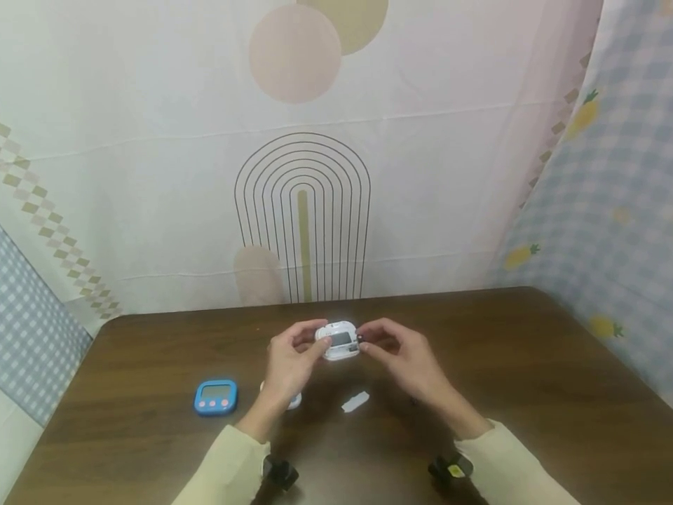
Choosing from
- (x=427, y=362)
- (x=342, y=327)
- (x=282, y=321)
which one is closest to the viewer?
(x=427, y=362)

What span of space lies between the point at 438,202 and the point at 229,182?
379 millimetres

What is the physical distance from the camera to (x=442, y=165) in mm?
606

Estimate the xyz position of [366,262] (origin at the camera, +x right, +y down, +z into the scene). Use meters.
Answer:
(0.062, 0.024, 0.719)

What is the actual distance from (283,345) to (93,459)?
13.74 inches

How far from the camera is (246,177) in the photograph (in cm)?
55.2

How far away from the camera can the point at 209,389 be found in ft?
1.809

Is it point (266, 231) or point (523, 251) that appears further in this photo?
point (523, 251)

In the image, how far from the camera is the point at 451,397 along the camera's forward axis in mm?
433

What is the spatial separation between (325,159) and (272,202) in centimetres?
12.5

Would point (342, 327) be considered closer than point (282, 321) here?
Yes

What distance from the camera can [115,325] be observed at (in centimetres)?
67.9

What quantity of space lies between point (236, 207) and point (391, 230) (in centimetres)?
29.9

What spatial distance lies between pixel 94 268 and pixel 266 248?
32.8cm

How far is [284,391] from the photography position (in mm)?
433

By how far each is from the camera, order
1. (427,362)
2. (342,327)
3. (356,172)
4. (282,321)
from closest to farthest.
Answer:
(427,362) < (342,327) < (356,172) < (282,321)

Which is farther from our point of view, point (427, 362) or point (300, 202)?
point (300, 202)

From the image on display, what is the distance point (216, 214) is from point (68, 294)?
0.345 metres

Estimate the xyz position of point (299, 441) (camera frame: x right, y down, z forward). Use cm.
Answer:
(-5.8, 32.7, 51.9)

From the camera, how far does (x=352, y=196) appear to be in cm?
61.4

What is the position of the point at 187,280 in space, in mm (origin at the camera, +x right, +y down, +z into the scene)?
(-317, 66, 677)

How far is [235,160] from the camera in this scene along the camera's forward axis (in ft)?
1.728

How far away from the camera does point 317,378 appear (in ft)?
1.945
